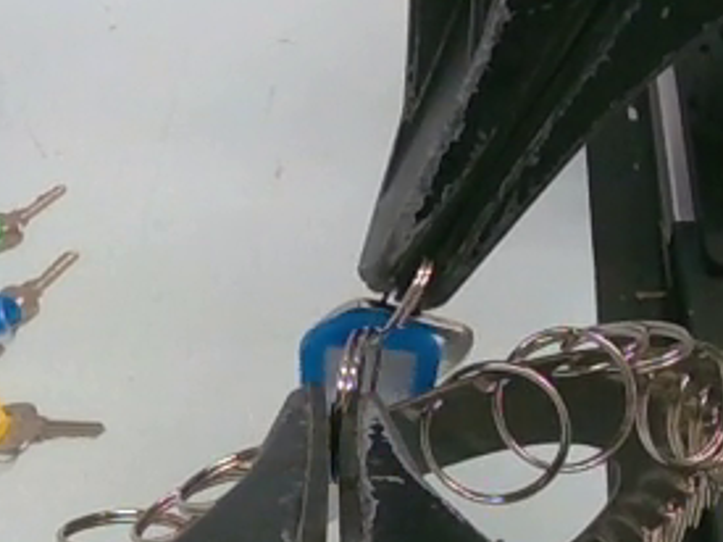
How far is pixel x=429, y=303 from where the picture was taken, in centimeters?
15.2
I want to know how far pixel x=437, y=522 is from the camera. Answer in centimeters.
9.7
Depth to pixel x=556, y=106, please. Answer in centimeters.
13.4
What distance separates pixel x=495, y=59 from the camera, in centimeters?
13.1
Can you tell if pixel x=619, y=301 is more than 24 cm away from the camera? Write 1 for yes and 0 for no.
1
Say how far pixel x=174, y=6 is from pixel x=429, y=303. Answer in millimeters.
537
